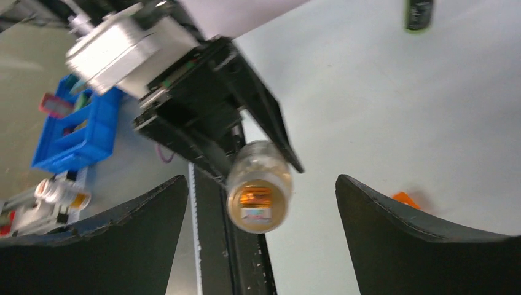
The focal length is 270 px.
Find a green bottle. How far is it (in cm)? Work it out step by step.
Location: (415, 18)
Edges: (405, 16), (431, 16)
Size in the image = 431 − 405 = 26 px
True size ≈ 4.7 cm
Distance from the camera = focal length × true size / size in the image = 270 × 4.7 / 26 = 48.8 cm
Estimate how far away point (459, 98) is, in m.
0.43
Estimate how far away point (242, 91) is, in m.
0.20
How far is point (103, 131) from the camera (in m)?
0.72
